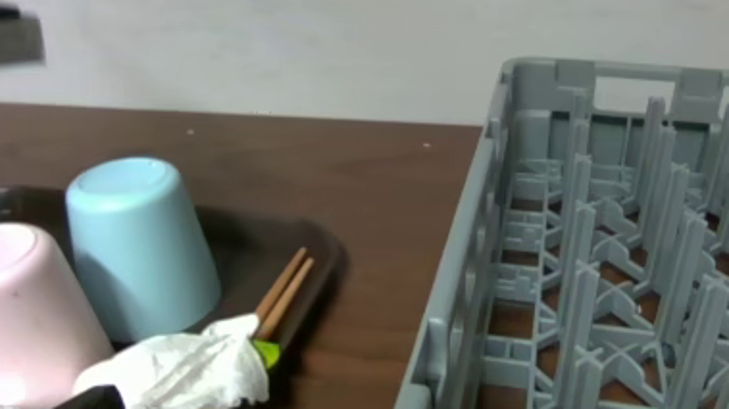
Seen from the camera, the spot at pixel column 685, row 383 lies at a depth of 263 mm.
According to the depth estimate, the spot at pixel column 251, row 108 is 644 mm from the camera.
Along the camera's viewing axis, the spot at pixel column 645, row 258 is 402 mm out.
